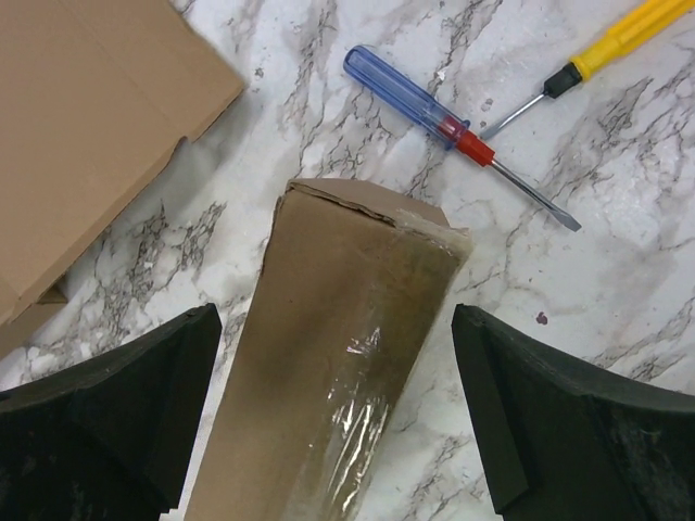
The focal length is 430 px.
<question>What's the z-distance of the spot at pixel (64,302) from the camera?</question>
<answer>It's roughly 385 mm from the lens.</answer>
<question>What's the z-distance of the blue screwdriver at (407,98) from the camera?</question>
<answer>It's roughly 284 mm from the lens.</answer>
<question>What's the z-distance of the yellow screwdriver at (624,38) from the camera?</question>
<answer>It's roughly 254 mm from the lens.</answer>
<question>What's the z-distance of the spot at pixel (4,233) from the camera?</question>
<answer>It's roughly 327 mm from the lens.</answer>
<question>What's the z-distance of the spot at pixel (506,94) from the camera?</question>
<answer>It's roughly 286 mm from the lens.</answer>
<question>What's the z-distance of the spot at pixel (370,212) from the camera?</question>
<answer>It's roughly 135 mm from the lens.</answer>
